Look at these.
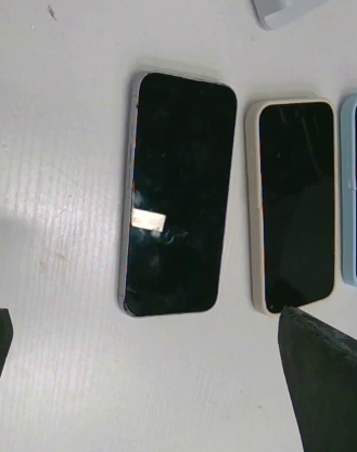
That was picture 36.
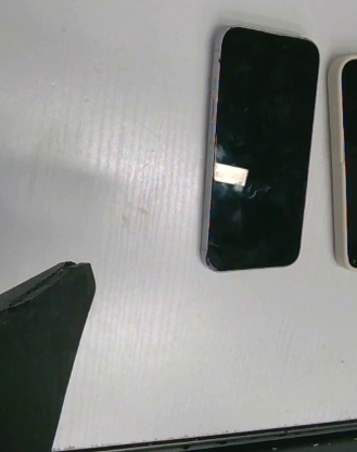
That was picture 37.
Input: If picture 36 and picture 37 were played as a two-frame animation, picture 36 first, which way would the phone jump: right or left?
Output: Right.
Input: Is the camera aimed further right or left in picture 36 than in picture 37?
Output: Right.
